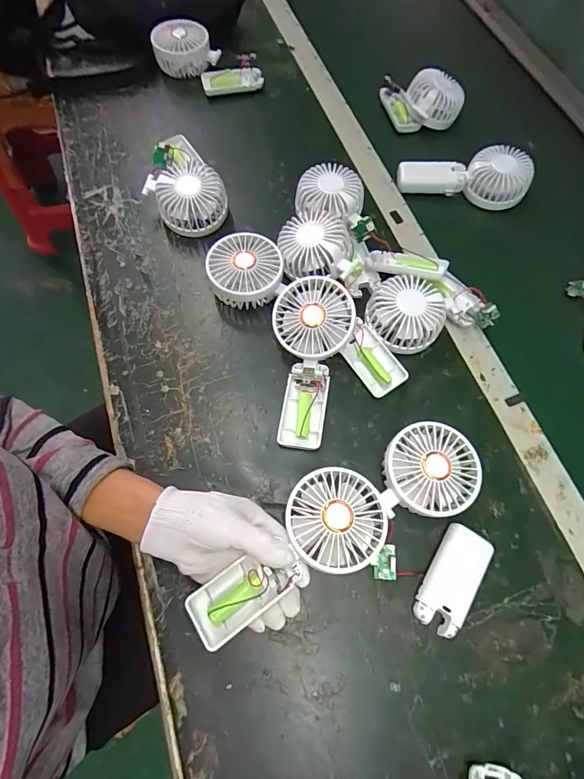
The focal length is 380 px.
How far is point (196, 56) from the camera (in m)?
0.583
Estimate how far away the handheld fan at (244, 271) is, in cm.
45.0
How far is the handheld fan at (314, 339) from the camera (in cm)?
39.8
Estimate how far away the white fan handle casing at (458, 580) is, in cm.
35.2
